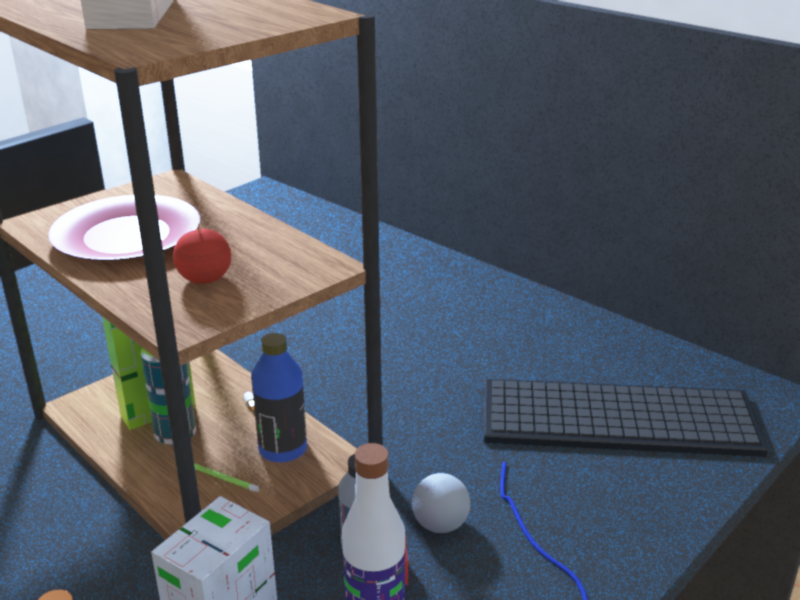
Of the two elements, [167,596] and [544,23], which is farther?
[544,23]

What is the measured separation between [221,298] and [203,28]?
274 mm

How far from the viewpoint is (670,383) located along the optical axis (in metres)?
1.357

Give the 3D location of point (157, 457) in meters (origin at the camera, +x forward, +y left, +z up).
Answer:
(1.196, 0.303, -0.197)

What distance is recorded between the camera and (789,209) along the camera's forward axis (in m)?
1.263

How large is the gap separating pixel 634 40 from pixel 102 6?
757 mm

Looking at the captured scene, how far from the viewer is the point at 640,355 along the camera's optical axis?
1.419 metres

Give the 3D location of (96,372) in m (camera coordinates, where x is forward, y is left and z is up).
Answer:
(1.388, 0.441, -0.105)

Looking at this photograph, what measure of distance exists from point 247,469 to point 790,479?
808mm

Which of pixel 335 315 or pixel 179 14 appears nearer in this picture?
pixel 179 14

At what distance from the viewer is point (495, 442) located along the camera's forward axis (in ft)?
4.065

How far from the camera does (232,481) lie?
45.22 inches

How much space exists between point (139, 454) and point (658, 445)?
2.157 ft

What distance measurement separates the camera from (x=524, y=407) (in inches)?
50.43

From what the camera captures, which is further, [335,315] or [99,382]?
[335,315]

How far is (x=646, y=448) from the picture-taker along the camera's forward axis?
1223 mm

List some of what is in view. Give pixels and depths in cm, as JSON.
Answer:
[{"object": "ball", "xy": [441, 503], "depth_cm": 106.3}, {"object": "pencil", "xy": [227, 478], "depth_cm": 115.2}]

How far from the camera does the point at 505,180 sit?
1.575 m
